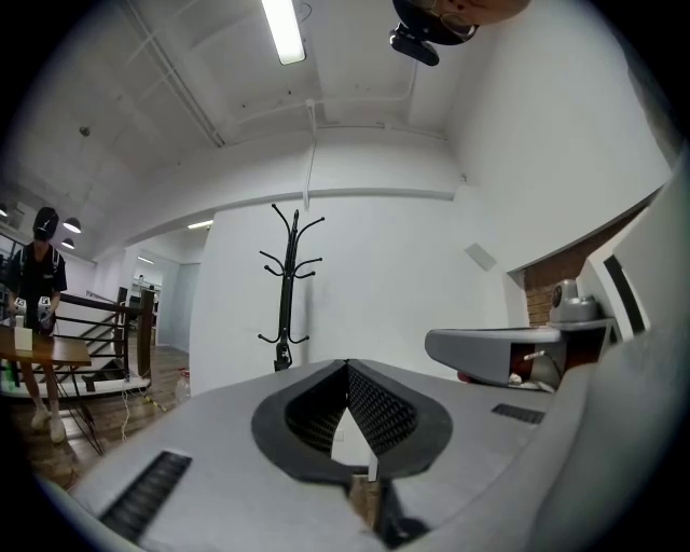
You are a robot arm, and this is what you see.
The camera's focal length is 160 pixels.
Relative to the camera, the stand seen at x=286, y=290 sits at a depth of 0.797 m.
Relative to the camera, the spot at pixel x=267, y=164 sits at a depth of 1.475 m.
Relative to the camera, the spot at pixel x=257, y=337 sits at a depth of 1.049 m.
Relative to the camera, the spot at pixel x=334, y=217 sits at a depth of 1.267 m.
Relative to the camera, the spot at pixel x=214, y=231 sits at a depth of 1.365 m.
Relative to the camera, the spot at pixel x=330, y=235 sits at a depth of 1.222 m.
